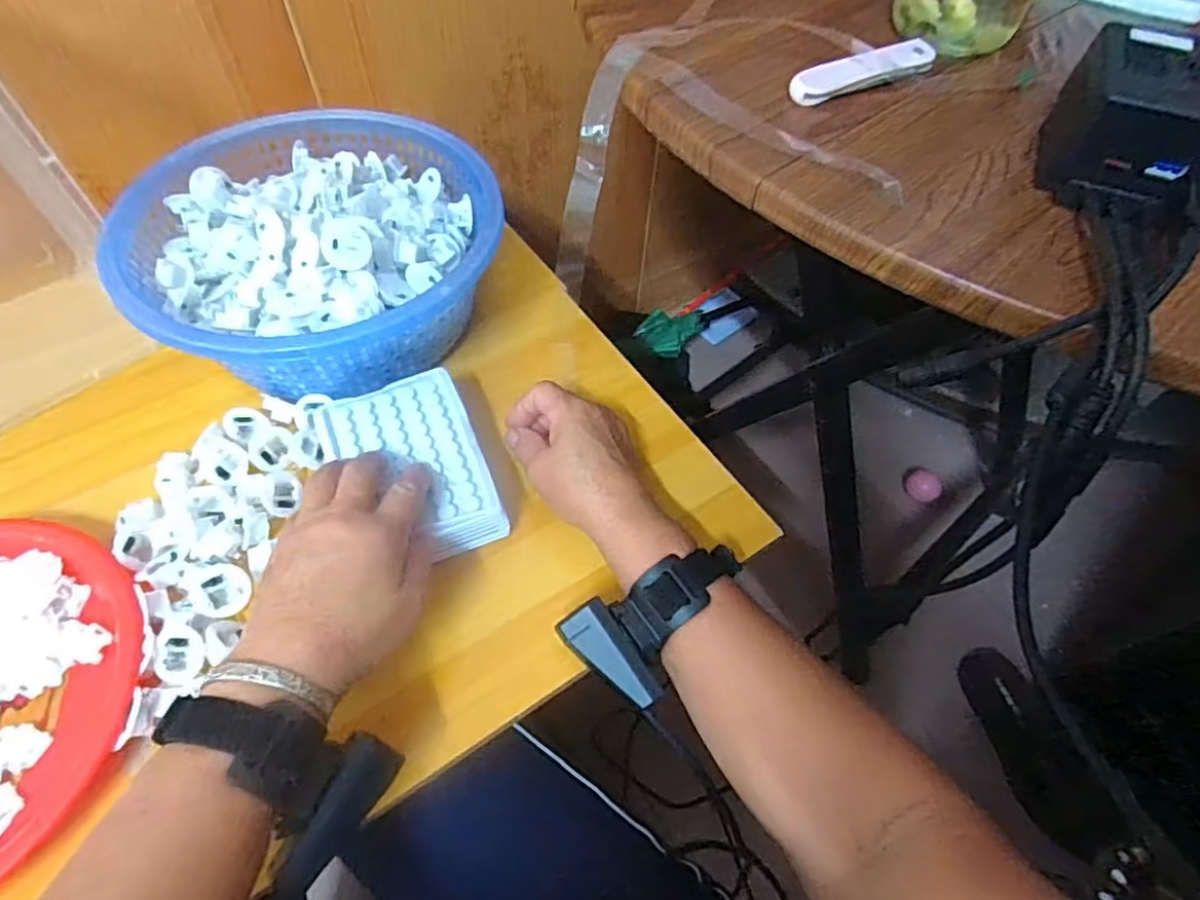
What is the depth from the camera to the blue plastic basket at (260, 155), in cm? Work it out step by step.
Edge pixels: (95, 253), (497, 253)
Physical size across the view: about 32.5 cm
Size in pixels = 497 - 95 = 402 px
Focal length: about 620 px
Depth = focal length * physical size / size in pixels = 620 * 32.5 / 402 = 50.1 cm
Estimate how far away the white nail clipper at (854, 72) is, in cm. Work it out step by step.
Edge pixels: (788, 94), (933, 48)
Physical size across the view: about 8.4 cm
Size in pixels = sqrt((933 - 788)^2 + (94 - 48)^2) = 152 px
Depth = focal length * physical size / size in pixels = 620 * 8.4 / 152 = 34.3 cm
